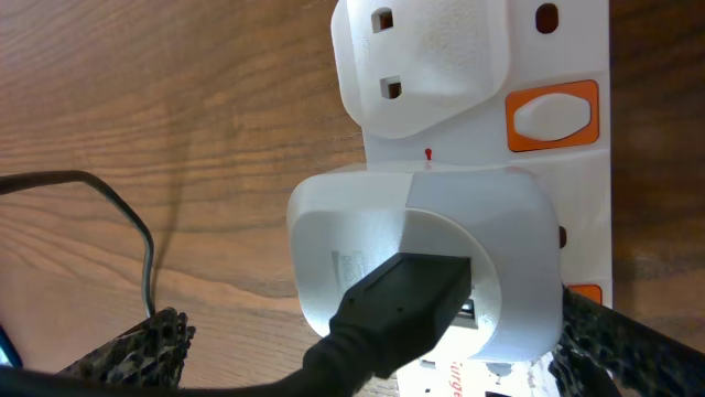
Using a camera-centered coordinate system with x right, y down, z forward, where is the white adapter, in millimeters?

(19, 8, 72)

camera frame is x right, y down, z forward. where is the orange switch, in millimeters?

(50, -20, 89)

